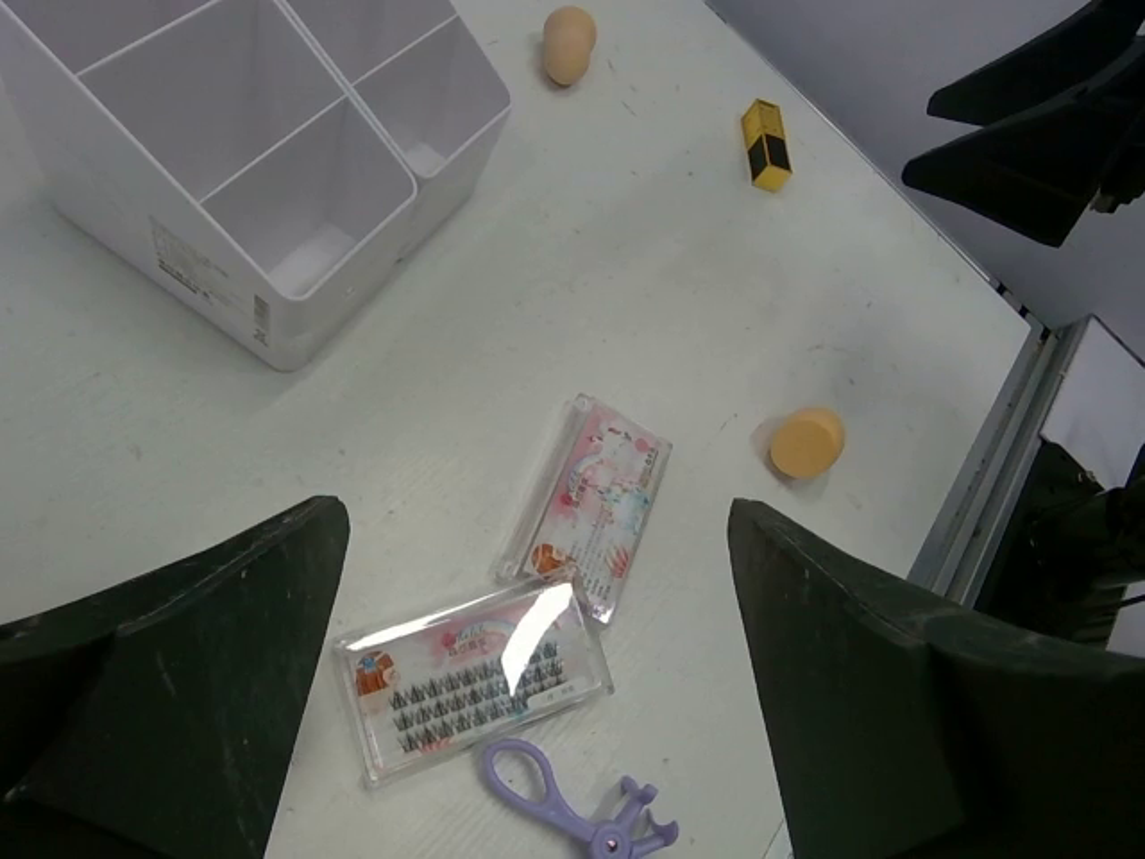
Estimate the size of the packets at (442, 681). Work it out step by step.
Real span ≈ 12.0 cm
Endpoints: (351, 713), (594, 630)
Span in the image = √((594 - 351)² + (713 - 630)²) = 257 px
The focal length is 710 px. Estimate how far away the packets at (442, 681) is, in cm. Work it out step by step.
Depth = focal length × real span / span in the image = 710 × 12.0 / 257 = 33.2 cm
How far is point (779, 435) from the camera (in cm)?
43.6
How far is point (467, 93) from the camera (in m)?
0.401
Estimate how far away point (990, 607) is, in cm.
46.4
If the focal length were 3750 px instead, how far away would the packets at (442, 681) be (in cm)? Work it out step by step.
Depth = focal length × real span / span in the image = 3750 × 12.0 / 257 = 175.1 cm
